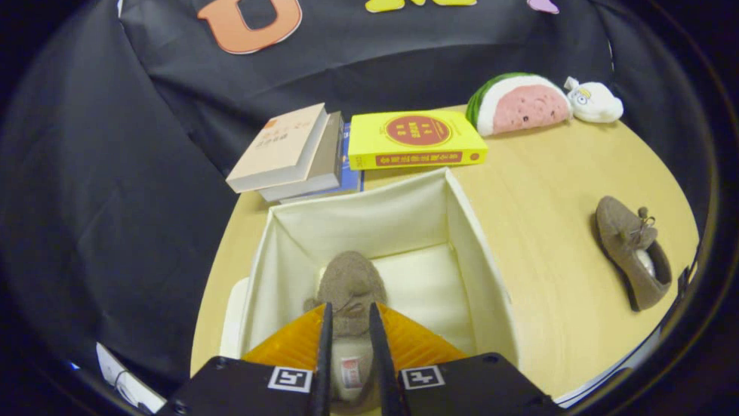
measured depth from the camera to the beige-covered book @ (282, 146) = 0.435 m.
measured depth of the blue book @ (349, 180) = 0.453 m.
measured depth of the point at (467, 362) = 0.069 m.
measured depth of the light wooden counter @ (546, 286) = 0.250 m.
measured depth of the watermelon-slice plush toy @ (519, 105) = 0.419 m.
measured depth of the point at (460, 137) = 0.449 m.
